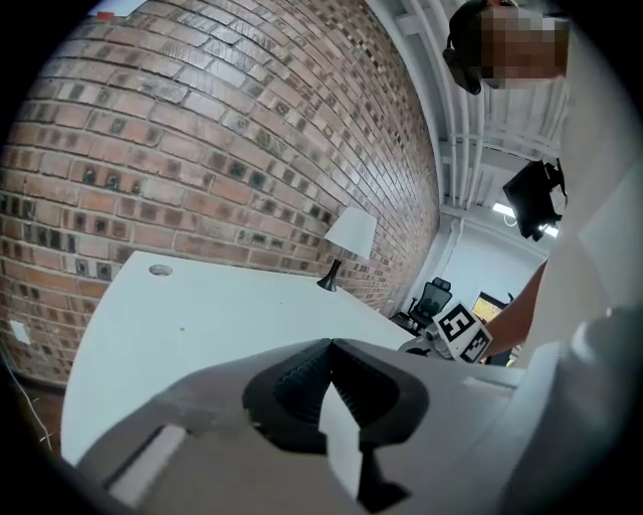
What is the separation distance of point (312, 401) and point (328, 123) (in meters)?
0.747

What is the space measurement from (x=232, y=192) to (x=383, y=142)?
2.774 ft

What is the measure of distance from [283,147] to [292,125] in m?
0.087

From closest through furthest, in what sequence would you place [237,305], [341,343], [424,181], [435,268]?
[341,343] → [237,305] → [424,181] → [435,268]

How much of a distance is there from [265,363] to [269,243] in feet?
1.693

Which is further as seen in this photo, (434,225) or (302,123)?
(434,225)

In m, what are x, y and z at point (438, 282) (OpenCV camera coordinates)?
(1.994, 0.352, 2.346)

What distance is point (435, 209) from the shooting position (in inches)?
85.24

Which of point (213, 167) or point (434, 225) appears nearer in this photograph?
point (213, 167)

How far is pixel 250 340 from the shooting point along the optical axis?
0.754ft

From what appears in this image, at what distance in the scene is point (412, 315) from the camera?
2.281m

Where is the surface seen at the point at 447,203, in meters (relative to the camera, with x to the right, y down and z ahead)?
(2.421, -1.178, 2.462)

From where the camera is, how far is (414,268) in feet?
8.065

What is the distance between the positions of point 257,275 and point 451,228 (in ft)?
12.236

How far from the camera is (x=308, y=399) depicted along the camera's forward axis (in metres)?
0.075

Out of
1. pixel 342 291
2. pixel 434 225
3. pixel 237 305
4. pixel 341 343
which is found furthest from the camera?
pixel 434 225

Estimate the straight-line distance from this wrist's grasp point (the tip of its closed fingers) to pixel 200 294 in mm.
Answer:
320

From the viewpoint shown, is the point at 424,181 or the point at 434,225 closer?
the point at 424,181

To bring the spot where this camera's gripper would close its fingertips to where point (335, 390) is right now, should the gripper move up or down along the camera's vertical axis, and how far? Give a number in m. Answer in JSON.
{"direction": "down", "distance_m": 0.149}

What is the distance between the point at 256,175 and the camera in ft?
1.339

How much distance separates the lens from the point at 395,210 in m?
1.120

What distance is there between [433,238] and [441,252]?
0.355 metres

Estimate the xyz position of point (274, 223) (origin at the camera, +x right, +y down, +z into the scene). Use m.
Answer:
(-0.185, -0.139, 0.520)

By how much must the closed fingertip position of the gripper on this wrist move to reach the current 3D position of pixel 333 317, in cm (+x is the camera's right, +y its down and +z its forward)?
(1.2, 11.3, 33.5)

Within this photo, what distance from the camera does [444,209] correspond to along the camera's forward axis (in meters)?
2.447

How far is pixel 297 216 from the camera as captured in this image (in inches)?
22.59

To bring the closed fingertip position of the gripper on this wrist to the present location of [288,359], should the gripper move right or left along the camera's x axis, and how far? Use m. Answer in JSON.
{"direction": "left", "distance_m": 0.029}
